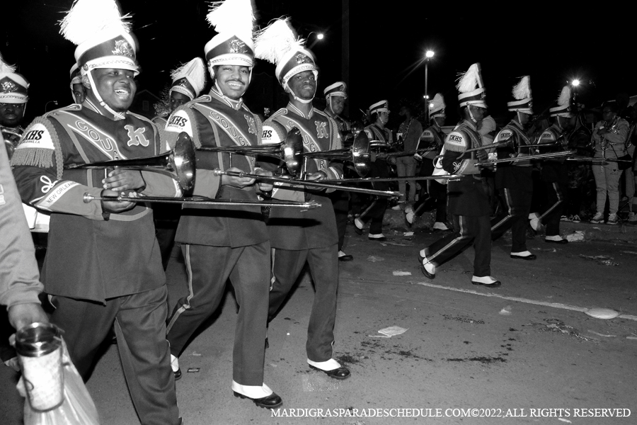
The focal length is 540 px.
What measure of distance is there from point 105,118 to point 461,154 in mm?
4192

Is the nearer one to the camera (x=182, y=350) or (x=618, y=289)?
(x=182, y=350)

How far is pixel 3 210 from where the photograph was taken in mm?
1646

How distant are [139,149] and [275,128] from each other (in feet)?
3.95

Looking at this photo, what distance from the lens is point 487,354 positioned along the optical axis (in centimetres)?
441

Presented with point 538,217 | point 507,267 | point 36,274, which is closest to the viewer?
point 36,274

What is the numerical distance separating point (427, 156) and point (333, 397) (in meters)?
6.97

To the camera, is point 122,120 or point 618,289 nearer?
point 122,120

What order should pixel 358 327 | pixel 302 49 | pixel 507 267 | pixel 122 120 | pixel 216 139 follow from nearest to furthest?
pixel 122 120
pixel 216 139
pixel 302 49
pixel 358 327
pixel 507 267

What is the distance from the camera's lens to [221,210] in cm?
345

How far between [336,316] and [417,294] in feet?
3.99

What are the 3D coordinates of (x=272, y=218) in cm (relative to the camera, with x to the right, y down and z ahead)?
(-34, 4, 402)

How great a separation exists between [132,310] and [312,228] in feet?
4.99

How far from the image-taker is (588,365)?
4.19 meters

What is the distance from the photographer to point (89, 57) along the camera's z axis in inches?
111

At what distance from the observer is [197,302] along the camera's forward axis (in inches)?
138

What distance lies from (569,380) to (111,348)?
3.61 m

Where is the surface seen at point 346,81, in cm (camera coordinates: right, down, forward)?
(68, -318, 1326)

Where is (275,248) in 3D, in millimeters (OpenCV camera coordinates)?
(-317, 265, 4031)

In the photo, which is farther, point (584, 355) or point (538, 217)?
point (538, 217)

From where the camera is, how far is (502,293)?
612 cm

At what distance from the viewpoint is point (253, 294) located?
349cm

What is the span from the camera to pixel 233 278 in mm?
3551
